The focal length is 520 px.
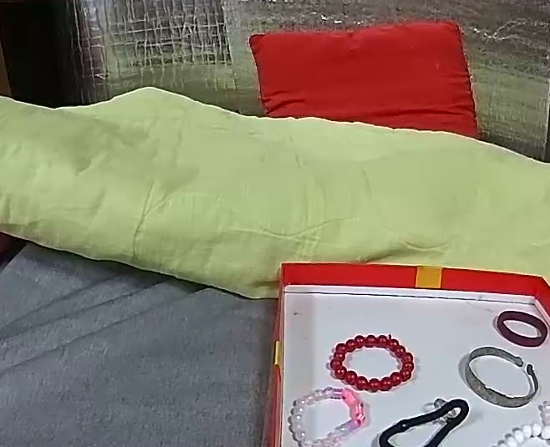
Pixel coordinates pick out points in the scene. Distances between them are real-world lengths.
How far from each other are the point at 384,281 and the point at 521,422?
18.3cm

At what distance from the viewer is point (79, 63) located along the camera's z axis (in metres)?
0.984

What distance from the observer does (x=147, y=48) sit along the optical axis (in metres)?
0.984

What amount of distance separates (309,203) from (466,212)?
17.6 cm

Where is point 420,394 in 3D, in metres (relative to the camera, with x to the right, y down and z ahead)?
(0.108, 0.114, 0.344)

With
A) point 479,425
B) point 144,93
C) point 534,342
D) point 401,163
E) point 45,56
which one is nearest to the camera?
point 479,425

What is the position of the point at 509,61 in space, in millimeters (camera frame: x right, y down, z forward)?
(488, -351, 942)

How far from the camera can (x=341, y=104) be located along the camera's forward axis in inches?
36.32

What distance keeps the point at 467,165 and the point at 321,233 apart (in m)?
0.218

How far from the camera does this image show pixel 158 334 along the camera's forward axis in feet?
1.345

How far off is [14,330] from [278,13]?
30.98 inches

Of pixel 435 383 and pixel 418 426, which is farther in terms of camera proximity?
pixel 435 383

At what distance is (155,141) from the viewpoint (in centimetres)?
58.9

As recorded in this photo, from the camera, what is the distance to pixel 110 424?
0.313 meters

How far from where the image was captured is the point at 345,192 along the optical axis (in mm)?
488

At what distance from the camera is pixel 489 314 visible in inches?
17.23

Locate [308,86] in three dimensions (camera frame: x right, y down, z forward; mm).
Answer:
(71, -256, 936)

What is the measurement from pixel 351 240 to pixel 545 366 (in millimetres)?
204

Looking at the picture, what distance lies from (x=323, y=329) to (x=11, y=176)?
0.305m

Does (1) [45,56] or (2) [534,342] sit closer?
(2) [534,342]

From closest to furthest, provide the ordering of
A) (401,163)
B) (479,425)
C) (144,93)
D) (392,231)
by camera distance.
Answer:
1. (479,425)
2. (392,231)
3. (401,163)
4. (144,93)

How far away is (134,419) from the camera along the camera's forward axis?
320 millimetres

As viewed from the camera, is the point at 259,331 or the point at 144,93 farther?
the point at 144,93
